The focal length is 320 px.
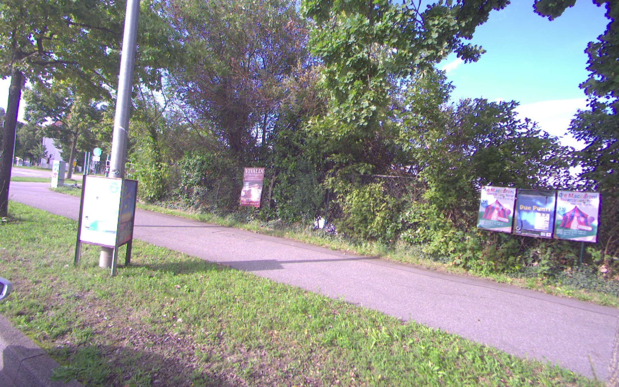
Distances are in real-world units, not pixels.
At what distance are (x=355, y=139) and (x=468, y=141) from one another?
273cm

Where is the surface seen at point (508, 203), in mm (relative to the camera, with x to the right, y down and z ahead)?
(3924, 21, 6327)

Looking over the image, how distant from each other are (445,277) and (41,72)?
10895 mm

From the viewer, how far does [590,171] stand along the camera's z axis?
273 inches

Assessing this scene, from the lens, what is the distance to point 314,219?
8948 millimetres

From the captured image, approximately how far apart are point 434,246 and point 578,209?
2577mm

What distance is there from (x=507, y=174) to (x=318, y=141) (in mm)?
4547

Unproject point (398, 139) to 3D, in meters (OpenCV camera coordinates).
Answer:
(1.92, -1.33, 6.97)

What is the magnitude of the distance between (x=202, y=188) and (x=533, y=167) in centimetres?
962

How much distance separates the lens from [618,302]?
518 centimetres

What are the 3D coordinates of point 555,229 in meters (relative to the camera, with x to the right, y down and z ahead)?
(4.53, 0.48, 5.88)

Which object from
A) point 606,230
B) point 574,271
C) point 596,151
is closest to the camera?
point 574,271

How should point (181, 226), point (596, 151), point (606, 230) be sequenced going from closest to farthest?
point (606, 230) < point (596, 151) < point (181, 226)

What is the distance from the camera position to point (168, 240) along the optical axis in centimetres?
698

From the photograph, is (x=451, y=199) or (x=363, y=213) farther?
(x=363, y=213)

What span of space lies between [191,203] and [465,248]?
29.0 feet

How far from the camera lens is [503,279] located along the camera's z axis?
596cm

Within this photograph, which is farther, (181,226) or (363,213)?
(181,226)

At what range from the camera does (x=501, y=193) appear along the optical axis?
6391 mm

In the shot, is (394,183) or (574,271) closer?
(574,271)

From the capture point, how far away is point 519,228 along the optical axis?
6.22m

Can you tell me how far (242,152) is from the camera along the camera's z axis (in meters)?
11.7

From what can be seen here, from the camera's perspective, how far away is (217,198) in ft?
34.9
